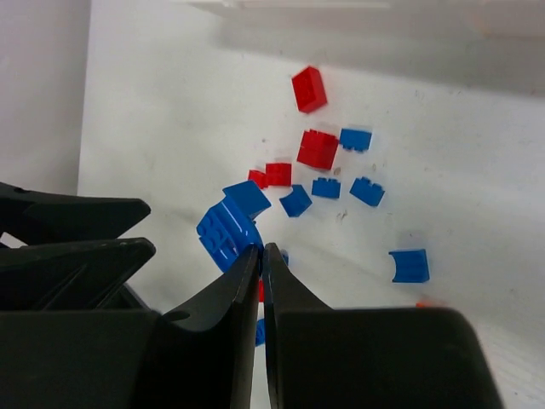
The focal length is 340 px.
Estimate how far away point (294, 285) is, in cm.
9.5
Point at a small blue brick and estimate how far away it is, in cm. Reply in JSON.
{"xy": [324, 187], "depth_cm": 20.2}
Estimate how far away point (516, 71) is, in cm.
13.9
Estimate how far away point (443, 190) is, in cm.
16.1
